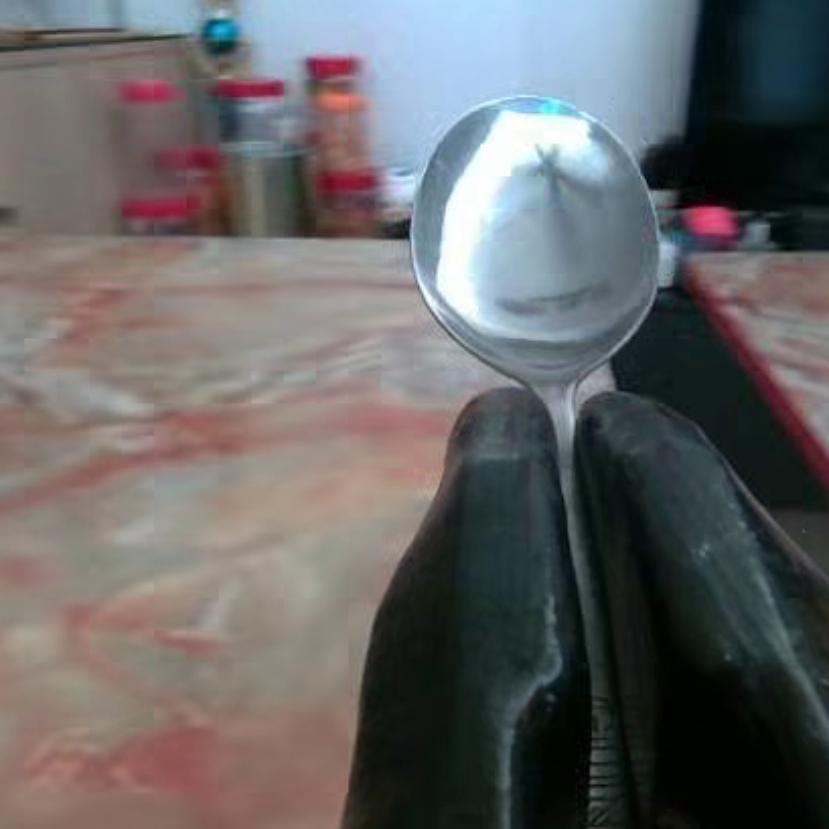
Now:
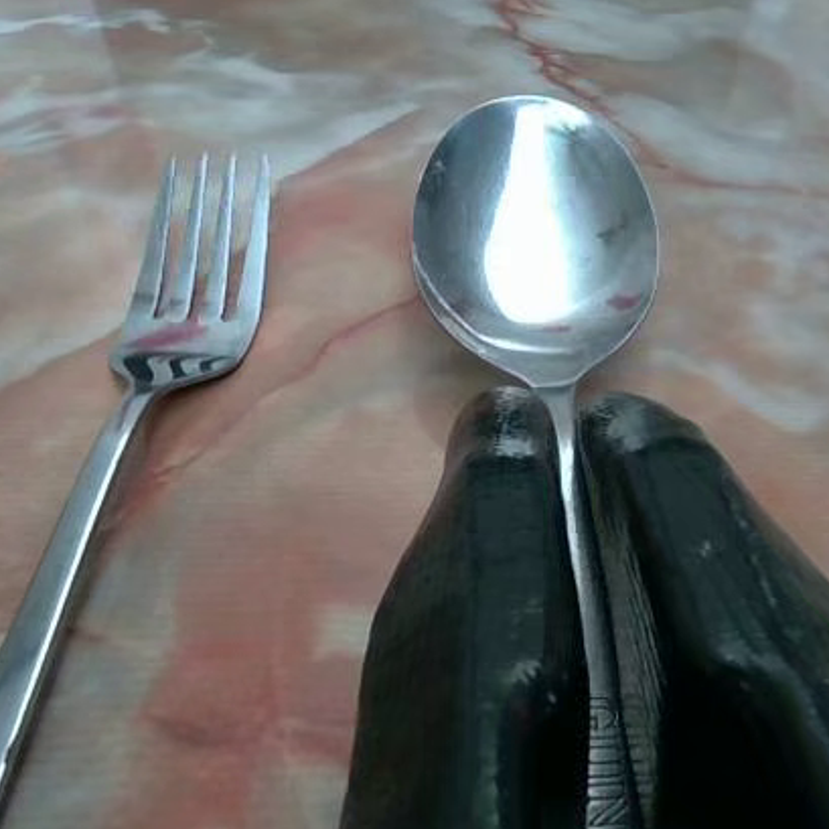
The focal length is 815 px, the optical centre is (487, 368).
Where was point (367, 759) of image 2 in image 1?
on the gripper
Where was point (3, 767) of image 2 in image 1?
out of view
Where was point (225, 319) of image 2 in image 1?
out of view
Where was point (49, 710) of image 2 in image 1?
out of view
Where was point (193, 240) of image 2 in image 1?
out of view
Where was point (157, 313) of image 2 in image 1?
out of view
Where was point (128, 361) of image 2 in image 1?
out of view
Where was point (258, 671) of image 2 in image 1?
out of view
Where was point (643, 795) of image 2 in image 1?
on the gripper
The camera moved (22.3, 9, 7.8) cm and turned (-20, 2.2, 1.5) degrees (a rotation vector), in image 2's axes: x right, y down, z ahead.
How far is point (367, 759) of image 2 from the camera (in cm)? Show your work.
Match in image 1: it moves with the camera, so can't triangulate
Estimated depth ≈ 6.5 cm
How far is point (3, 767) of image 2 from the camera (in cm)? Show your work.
Match in image 1: out of view, so can't triangulate
Estimated depth ≈ 8.6 cm
